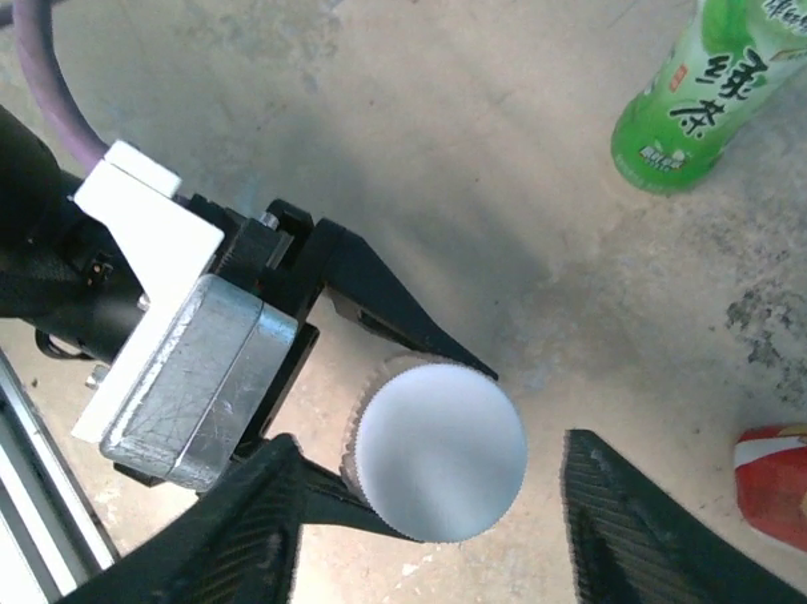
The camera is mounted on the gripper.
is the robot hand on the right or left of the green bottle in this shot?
Left
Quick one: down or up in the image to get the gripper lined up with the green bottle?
Up
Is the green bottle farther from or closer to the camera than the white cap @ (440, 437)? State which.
Farther
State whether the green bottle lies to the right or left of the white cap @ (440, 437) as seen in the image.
Right
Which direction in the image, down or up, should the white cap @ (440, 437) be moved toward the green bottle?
Up
